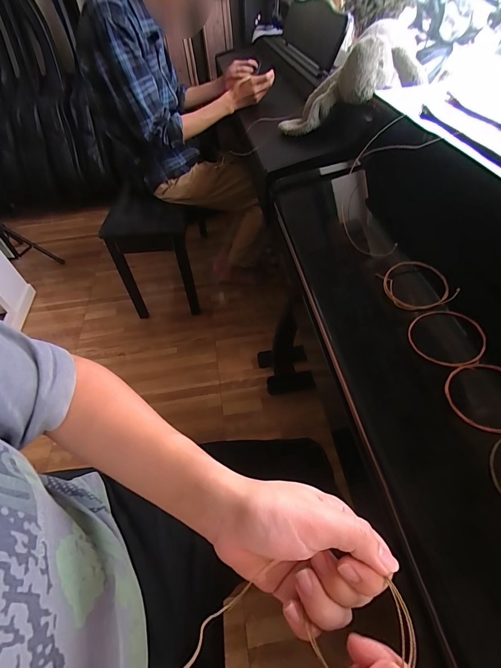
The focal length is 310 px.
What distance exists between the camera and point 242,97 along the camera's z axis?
1.064 meters

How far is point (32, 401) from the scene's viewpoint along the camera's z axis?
27.1 centimetres

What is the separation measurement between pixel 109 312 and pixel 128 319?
0.116 m

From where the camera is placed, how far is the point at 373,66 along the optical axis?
2.126ft

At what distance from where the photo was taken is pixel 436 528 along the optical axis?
1.126 meters

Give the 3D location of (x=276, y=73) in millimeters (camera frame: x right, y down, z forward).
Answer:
(80, -816, 981)

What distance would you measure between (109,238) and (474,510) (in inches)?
63.53

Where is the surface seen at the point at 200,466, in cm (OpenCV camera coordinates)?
(-3.6, 9.7, 22.9)

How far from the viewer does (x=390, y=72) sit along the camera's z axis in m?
0.686

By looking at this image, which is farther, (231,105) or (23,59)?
(23,59)

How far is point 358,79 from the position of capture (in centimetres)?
66.0

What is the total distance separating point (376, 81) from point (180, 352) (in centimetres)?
109.1

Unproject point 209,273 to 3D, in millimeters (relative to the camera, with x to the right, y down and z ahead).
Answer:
(-215, -317, 1630)

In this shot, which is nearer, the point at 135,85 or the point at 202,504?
the point at 202,504

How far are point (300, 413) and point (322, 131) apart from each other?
2.996ft

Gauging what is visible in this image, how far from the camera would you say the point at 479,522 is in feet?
3.452

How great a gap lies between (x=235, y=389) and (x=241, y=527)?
103.3 cm

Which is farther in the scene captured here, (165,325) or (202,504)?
(165,325)

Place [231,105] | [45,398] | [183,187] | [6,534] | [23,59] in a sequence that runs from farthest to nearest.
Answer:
[23,59] > [183,187] > [231,105] > [45,398] > [6,534]

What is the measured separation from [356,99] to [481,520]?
4.321ft

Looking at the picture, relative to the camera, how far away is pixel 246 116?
1147 mm

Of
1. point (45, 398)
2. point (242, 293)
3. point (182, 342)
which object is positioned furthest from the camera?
point (242, 293)

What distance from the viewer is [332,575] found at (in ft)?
0.630
